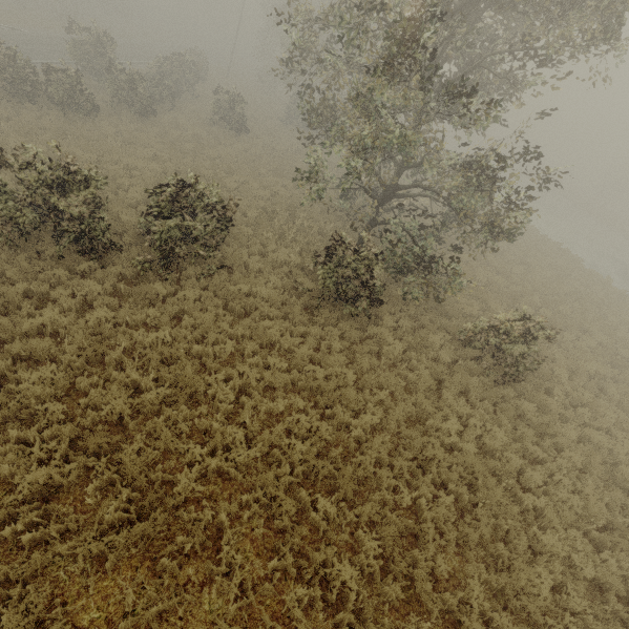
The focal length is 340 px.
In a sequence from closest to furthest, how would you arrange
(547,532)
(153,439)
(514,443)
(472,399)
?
(153,439)
(547,532)
(514,443)
(472,399)

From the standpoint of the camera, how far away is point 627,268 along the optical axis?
30945 mm

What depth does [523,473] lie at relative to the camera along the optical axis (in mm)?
8932

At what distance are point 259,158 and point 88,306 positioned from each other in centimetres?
1639

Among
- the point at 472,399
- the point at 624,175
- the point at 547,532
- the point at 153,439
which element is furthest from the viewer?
the point at 624,175

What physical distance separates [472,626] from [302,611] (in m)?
2.87

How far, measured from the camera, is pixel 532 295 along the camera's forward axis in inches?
684

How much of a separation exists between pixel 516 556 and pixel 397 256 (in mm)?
8911

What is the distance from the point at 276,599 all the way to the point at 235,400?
391 centimetres

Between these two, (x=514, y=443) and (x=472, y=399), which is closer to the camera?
(x=514, y=443)

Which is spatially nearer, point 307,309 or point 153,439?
point 153,439

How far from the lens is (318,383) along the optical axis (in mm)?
8466

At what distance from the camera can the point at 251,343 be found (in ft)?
29.9

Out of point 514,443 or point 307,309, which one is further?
point 307,309

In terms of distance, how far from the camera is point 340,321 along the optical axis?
11.4m

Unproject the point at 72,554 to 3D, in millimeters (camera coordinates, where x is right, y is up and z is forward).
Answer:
(-3740, -3721, 5085)

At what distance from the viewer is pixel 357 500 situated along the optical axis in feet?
23.2

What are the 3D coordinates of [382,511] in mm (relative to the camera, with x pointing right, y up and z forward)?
(1396, -4064, 6839)

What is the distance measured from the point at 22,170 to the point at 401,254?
11.3 m

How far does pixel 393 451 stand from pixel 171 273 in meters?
8.15

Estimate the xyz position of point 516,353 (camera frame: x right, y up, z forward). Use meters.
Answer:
(6.20, -1.21, 10.38)

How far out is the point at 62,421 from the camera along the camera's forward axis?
6.25 metres
